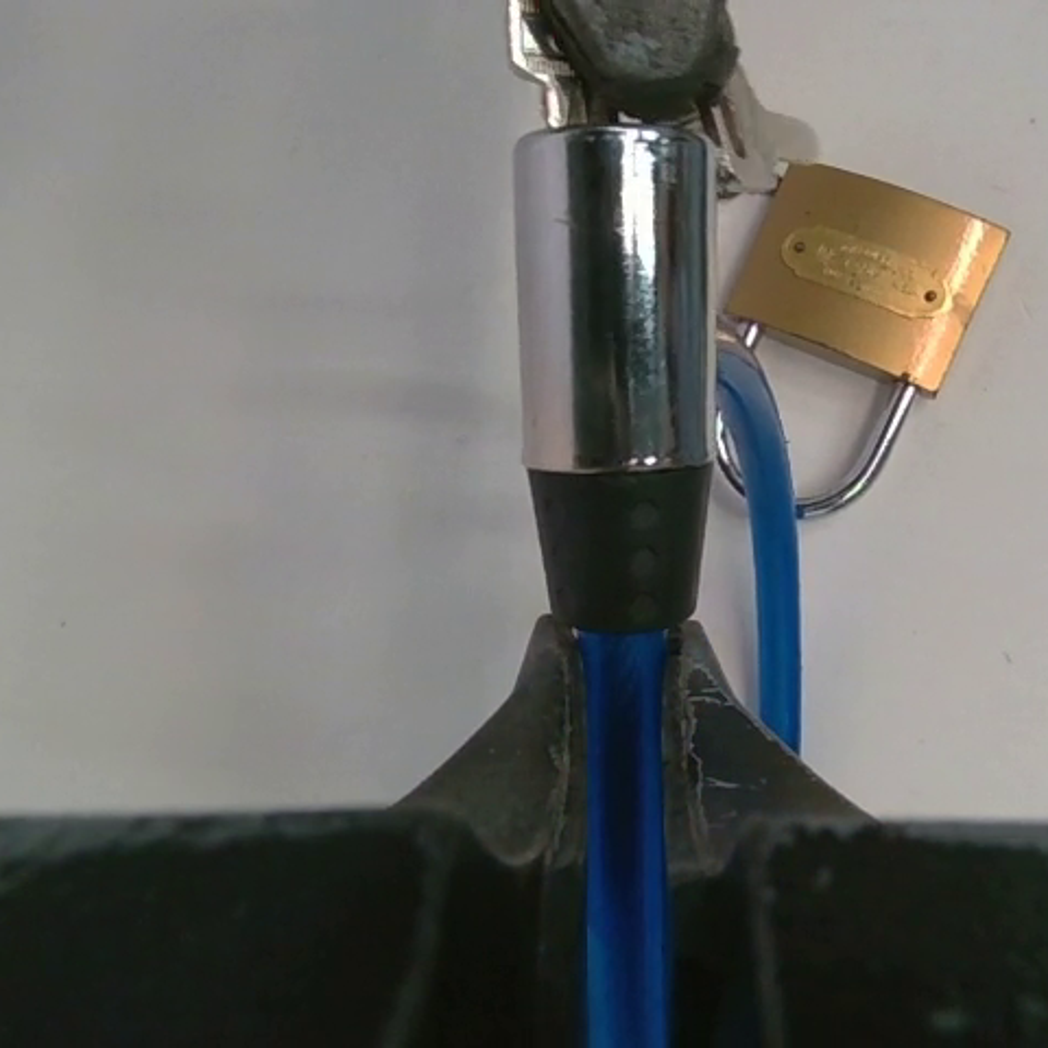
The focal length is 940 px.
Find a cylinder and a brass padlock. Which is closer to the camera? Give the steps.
Cylinder: at (616, 184), depth ≈ 10.4 cm
Brass padlock: at (867, 267), depth ≈ 26.5 cm
Compare the depths: 10.4 < 26.5
Closer to the camera: cylinder
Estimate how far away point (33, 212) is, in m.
0.361
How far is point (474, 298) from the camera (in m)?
0.312
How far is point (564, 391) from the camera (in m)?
0.110
